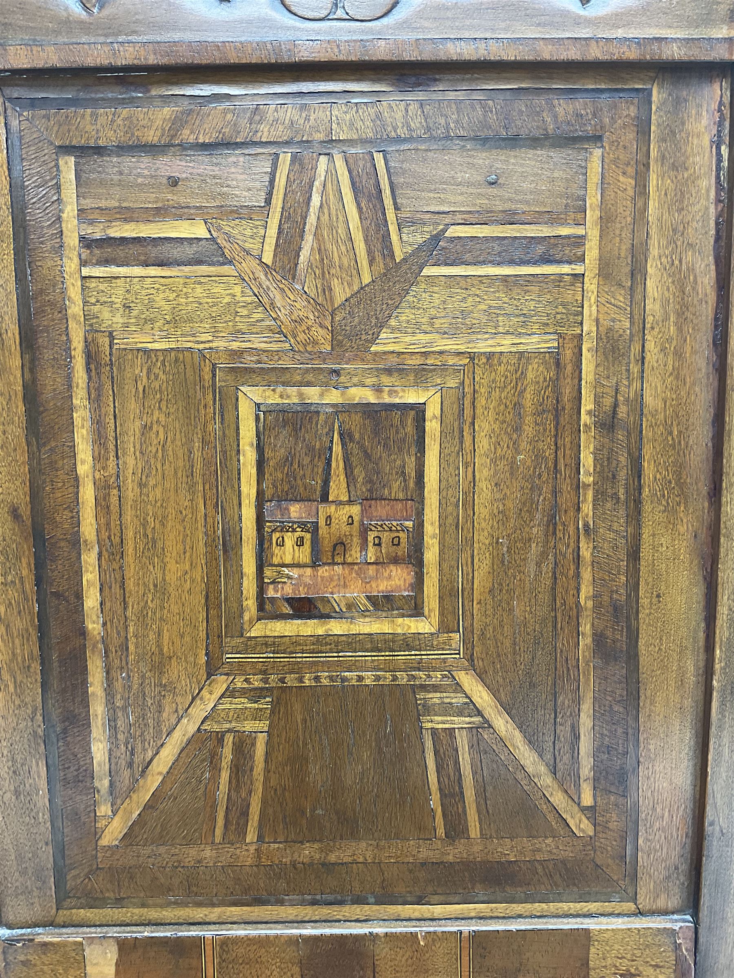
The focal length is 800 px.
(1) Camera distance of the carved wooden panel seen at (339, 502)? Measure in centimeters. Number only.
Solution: 39.8
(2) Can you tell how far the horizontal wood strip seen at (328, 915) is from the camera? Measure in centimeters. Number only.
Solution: 40.2
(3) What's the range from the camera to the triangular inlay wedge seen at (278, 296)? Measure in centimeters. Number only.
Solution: 38.4
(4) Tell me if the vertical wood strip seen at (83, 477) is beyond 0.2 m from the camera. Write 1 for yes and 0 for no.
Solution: 1
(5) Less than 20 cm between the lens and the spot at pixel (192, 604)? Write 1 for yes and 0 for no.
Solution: 0
